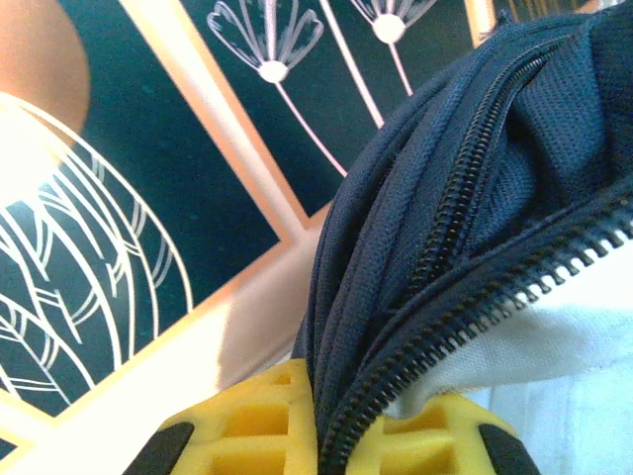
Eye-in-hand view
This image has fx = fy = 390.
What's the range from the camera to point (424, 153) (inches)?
approximately 3.2in
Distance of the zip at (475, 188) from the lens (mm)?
approximately 74mm
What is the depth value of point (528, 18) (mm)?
approximately 531mm
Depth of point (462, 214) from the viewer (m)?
approximately 0.073m
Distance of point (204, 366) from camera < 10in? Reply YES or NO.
NO
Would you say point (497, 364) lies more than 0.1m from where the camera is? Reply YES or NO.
NO
